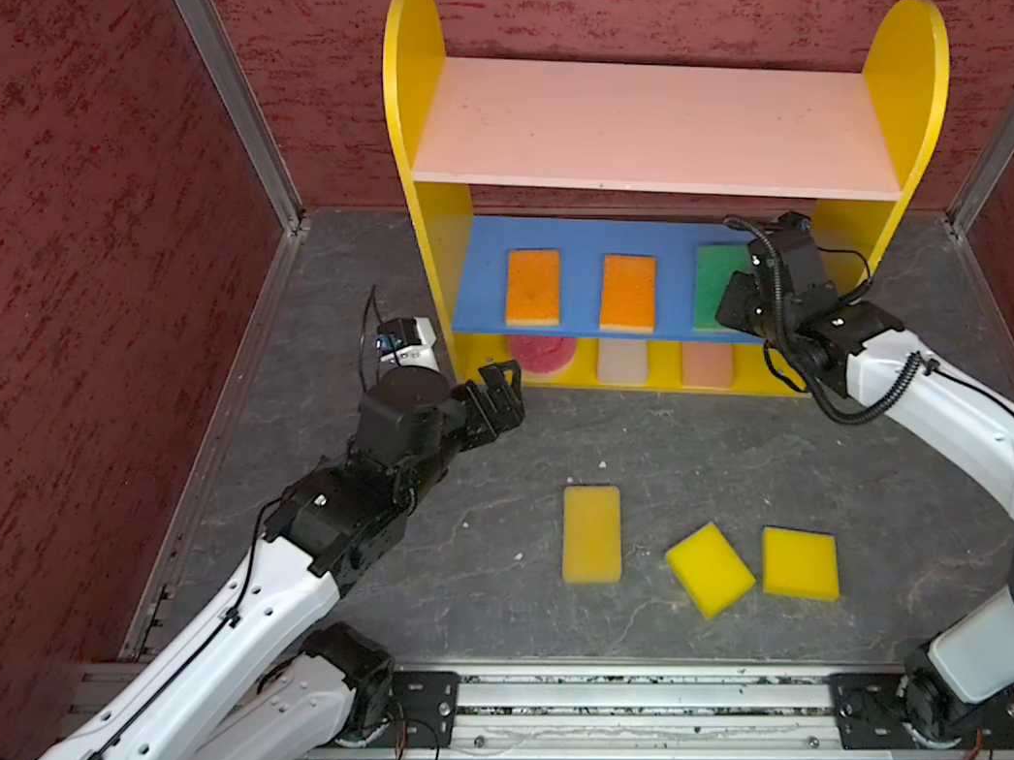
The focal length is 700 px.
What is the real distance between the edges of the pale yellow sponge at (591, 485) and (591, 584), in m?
0.117
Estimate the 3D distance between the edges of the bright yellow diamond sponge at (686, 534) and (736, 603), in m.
0.093
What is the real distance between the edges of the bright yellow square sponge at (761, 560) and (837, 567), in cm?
9.2
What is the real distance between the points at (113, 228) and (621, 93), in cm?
61.0
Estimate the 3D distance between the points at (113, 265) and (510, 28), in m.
0.581
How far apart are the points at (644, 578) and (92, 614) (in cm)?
62.3
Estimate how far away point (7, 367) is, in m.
0.669
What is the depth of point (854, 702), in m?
0.753
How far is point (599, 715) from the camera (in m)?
0.762
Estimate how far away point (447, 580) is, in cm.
84.0
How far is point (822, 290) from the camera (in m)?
0.679
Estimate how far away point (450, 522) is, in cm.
88.7
